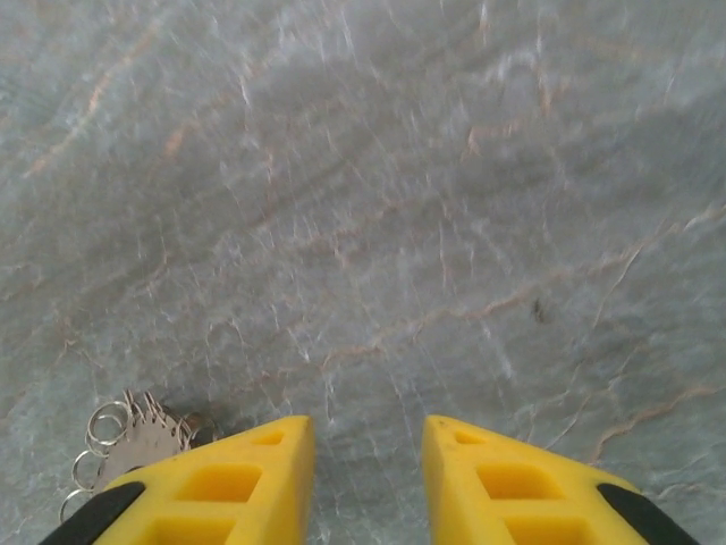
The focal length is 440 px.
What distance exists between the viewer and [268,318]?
21.7cm

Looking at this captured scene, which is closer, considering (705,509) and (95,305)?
(705,509)

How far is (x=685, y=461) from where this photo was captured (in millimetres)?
133

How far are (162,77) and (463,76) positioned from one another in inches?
8.37

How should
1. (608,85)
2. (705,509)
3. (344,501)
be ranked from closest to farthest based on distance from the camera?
(705,509) < (608,85) < (344,501)

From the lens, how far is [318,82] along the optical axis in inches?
9.02

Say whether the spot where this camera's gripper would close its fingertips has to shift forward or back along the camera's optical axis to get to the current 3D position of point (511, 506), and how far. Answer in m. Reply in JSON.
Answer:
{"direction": "back", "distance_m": 0.034}

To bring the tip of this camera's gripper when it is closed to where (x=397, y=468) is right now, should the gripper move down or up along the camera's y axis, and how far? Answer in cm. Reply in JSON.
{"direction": "down", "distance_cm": 4.3}

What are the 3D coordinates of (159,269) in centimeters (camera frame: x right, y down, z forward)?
(-12.4, 0.1, 26.3)

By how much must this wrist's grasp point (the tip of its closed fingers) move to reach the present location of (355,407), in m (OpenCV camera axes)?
(-0.005, 0.023, 0.094)

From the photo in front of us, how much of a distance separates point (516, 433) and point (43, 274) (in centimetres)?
34.2

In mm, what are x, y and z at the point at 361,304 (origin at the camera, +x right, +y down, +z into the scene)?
(-3, 16, 194)

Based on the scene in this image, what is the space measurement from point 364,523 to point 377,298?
9.1cm

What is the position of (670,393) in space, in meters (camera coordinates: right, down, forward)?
(0.095, 0.039, 0.137)

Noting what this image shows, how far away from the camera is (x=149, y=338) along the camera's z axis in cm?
25.7

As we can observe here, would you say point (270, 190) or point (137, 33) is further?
point (137, 33)

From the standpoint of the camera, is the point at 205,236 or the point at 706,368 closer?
the point at 706,368

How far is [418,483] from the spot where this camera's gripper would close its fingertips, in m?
0.091

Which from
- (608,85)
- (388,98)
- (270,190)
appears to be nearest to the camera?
(608,85)

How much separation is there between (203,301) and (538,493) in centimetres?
20.8

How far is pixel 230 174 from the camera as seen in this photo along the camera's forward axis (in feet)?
0.814

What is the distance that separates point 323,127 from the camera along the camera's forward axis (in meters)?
0.222

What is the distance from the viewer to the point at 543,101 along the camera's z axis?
17.2 cm

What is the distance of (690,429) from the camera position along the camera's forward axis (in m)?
0.133

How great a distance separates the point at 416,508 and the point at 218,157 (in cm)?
20.7

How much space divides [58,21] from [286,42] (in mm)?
281

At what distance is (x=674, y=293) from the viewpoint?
0.464ft
